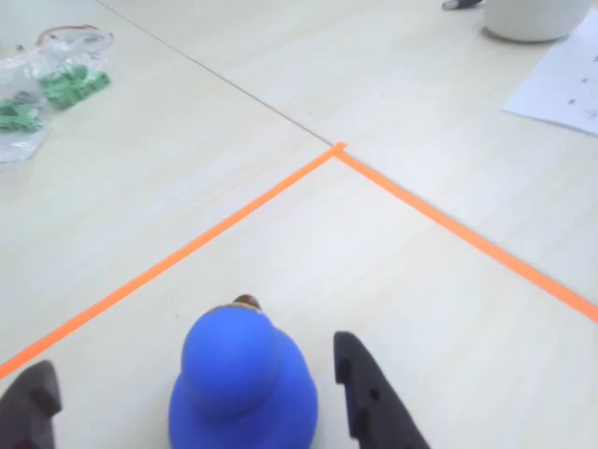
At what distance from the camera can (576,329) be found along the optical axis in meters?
0.153

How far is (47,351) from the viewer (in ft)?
0.602

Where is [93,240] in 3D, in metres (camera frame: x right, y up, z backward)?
(-0.126, 0.003, -0.229)

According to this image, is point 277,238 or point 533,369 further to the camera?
point 277,238

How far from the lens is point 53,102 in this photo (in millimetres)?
335

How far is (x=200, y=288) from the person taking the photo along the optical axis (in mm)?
199

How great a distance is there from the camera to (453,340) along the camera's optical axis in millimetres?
158

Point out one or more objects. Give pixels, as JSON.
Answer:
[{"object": "blue duck", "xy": [242, 389]}]

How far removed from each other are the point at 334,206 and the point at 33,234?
220 millimetres

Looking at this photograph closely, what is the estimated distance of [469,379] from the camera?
5.71 inches

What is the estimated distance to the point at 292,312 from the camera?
182mm

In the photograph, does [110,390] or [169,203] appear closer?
[110,390]

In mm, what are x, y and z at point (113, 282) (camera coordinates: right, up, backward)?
(-102, -24, -207)

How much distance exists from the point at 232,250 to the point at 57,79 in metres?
0.298

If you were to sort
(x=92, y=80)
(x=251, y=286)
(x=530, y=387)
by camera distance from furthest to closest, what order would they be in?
(x=92, y=80)
(x=251, y=286)
(x=530, y=387)

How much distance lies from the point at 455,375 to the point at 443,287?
50 millimetres

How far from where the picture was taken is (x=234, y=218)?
23.0cm

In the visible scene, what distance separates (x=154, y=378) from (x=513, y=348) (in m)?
0.175
